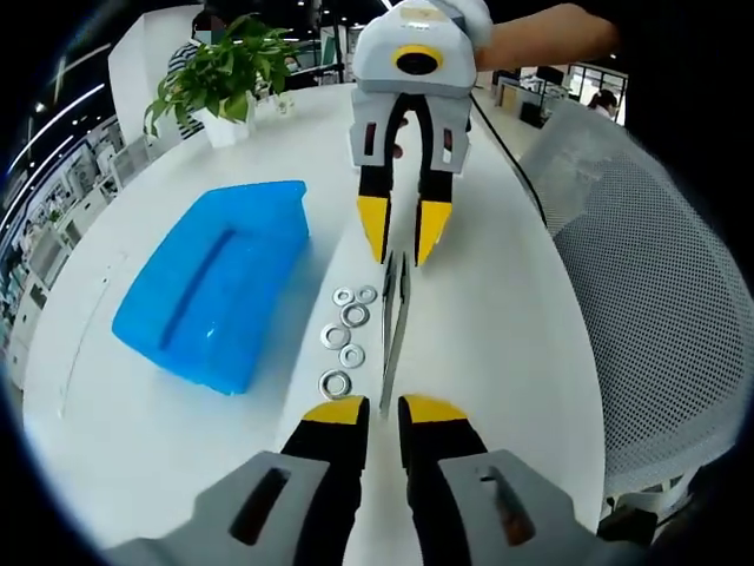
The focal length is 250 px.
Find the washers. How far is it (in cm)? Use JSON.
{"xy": [344, 335], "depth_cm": 15.8}
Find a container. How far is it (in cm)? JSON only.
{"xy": [218, 283], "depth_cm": 18.5}
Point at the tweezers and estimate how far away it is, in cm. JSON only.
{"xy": [399, 327], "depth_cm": 16.3}
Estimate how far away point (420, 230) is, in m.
0.165
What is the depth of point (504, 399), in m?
0.128
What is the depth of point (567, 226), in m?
0.251
